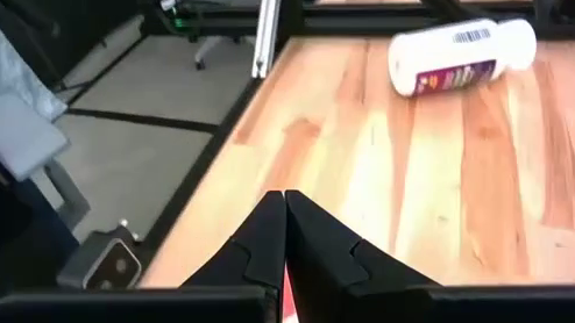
The estimated width of the pill bottle near (x=462, y=55) is 63 millimeters.
The pill bottle near (x=462, y=55) sits 374 millimeters from the camera.
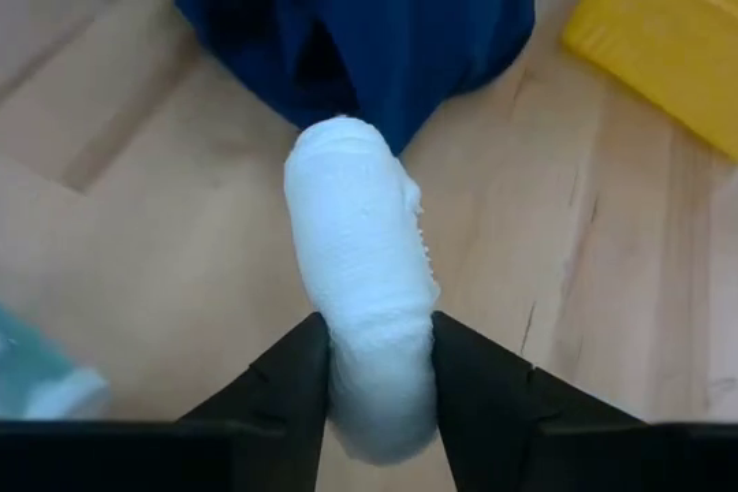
The estimated width of the white gauze-like cylinder near (x=357, y=328) is 29 millimeters.
The white gauze-like cylinder near (x=357, y=328) sits 96 millimeters from the camera.
